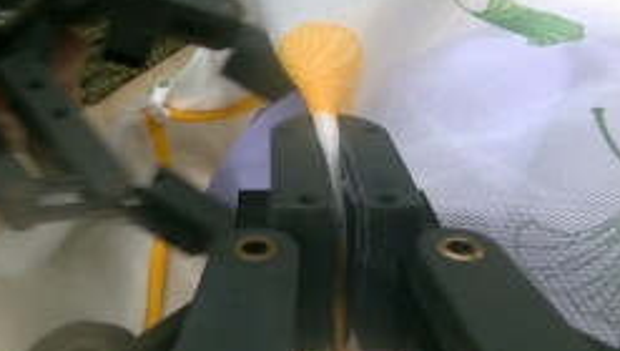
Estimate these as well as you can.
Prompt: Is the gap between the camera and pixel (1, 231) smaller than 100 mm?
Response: no

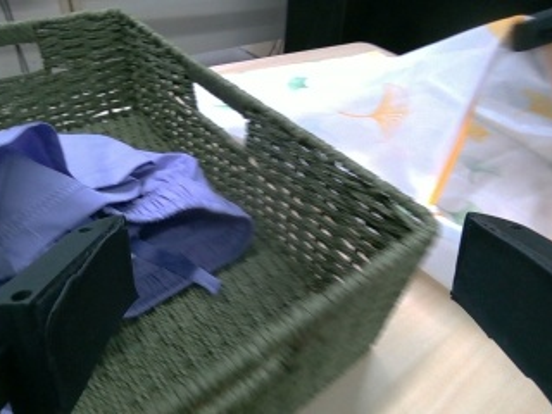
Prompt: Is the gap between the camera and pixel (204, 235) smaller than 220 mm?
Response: no

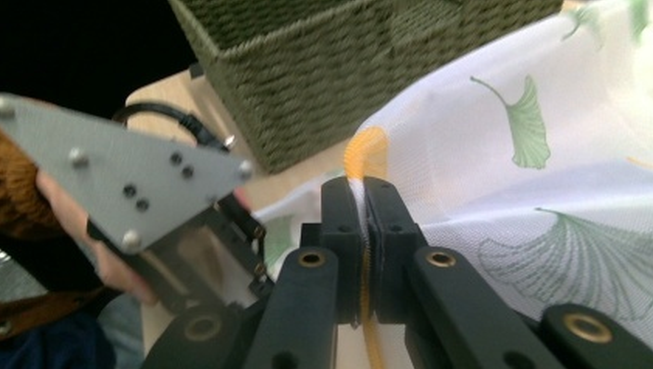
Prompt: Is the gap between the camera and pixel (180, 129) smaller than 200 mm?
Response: no

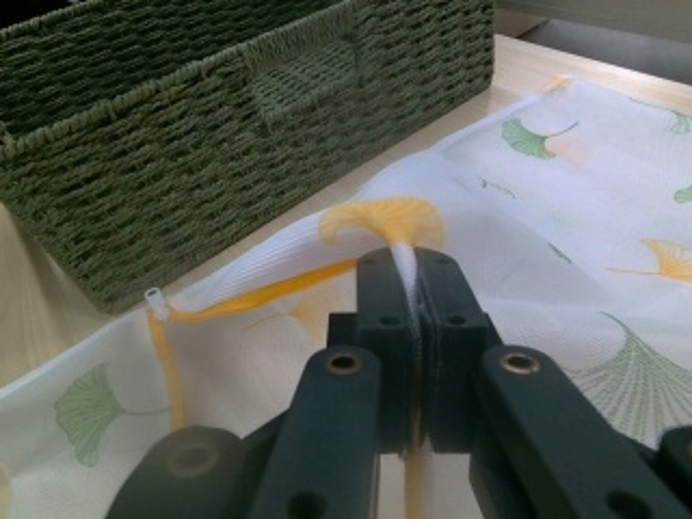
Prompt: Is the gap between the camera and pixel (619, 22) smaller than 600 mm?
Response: no

